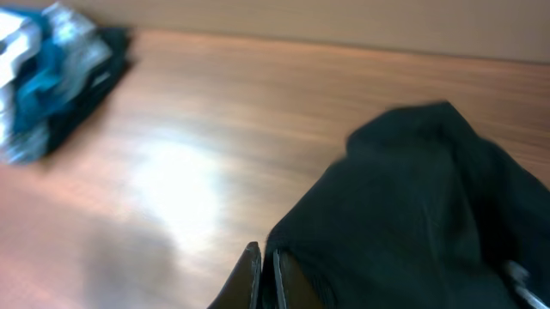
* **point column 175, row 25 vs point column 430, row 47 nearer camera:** point column 430, row 47
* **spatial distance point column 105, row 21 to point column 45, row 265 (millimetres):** 510
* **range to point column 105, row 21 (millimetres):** 619
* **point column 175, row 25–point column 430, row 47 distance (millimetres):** 465
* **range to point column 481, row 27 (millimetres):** 355
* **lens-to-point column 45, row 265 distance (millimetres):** 452
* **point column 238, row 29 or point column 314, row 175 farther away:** point column 238, row 29
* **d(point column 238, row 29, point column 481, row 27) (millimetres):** 371
